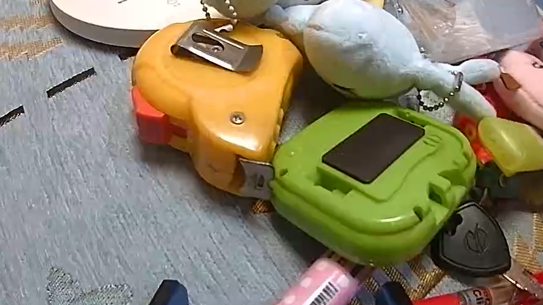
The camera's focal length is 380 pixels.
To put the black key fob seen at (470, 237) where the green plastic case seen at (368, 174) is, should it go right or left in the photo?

left

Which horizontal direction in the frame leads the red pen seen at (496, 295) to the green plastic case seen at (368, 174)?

left

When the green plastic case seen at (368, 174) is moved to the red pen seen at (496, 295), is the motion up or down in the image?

down

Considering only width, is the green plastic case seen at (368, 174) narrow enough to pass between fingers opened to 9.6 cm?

yes

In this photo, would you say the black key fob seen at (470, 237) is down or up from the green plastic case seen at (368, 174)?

down

